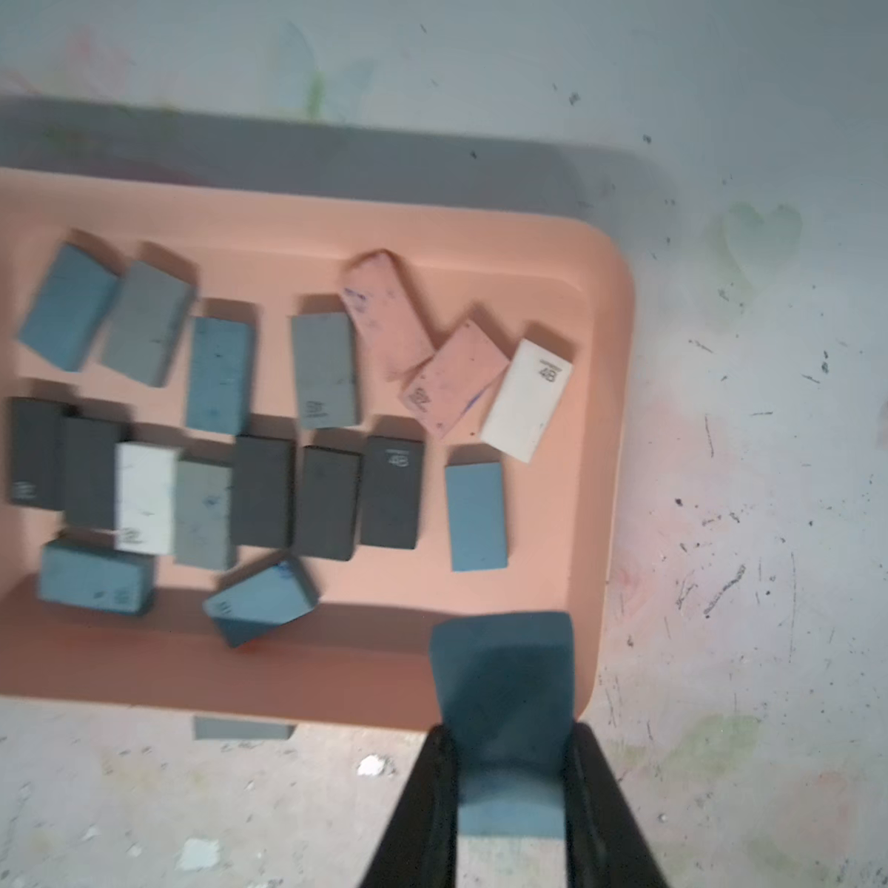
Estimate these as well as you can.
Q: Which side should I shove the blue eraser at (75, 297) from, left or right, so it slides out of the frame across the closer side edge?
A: Right.
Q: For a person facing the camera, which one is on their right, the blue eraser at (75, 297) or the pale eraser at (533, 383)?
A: The blue eraser.
